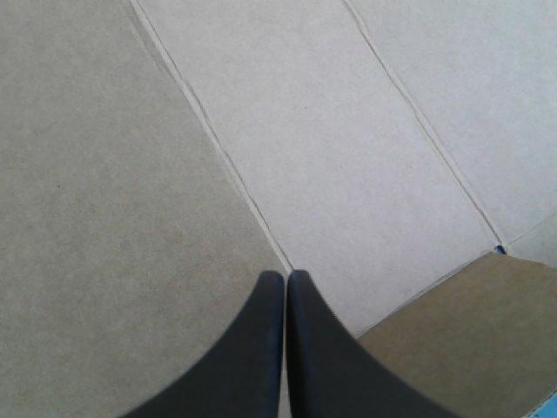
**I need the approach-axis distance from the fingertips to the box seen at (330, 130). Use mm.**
123

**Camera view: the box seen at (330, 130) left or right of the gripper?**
right

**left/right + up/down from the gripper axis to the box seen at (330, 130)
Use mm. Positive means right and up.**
26, 21

